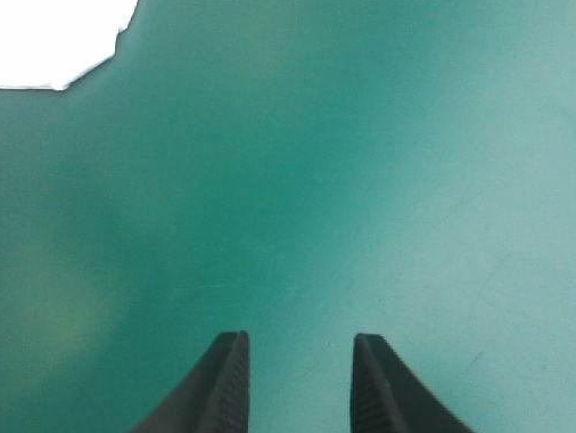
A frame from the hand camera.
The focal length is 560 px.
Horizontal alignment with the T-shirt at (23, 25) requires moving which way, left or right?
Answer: Left
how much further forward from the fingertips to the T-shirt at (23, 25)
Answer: 38.3 cm
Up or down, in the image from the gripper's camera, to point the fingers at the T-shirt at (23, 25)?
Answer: Up
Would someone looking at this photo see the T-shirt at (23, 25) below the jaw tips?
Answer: No
